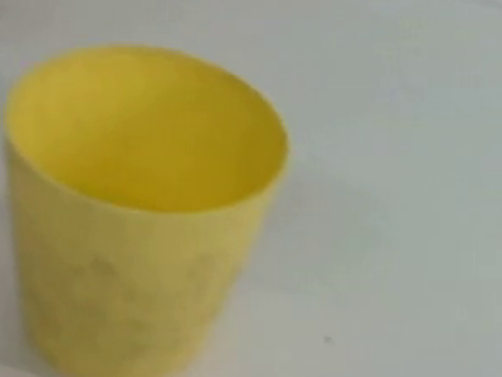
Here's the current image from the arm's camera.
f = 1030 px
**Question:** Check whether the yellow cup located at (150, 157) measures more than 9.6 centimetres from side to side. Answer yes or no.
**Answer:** No.

